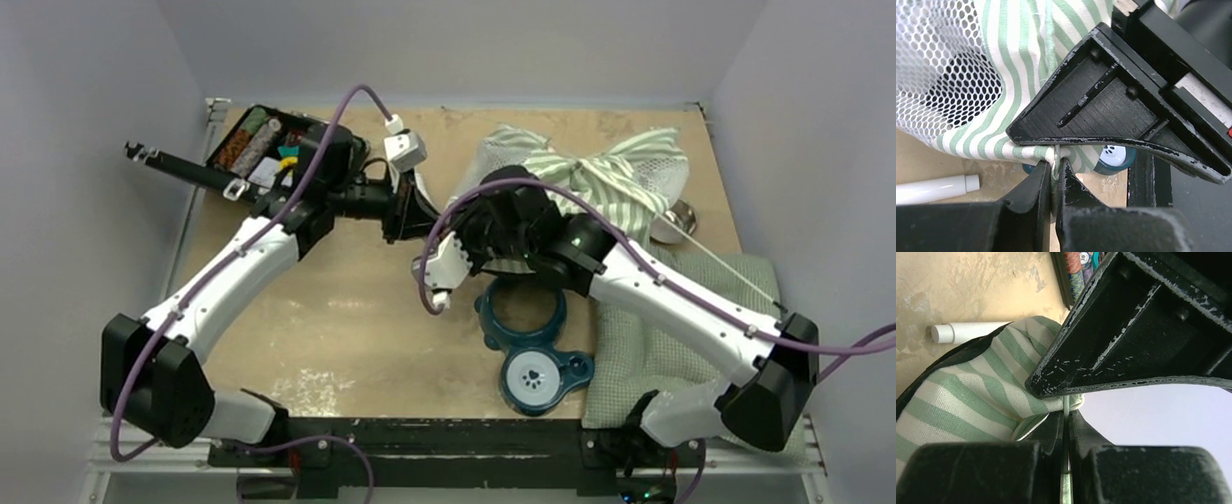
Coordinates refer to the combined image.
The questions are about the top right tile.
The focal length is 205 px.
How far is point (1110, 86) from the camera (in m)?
0.116
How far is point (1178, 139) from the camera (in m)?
0.107
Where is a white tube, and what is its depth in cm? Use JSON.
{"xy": [938, 187], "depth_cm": 30.2}
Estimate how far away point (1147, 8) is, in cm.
9.1
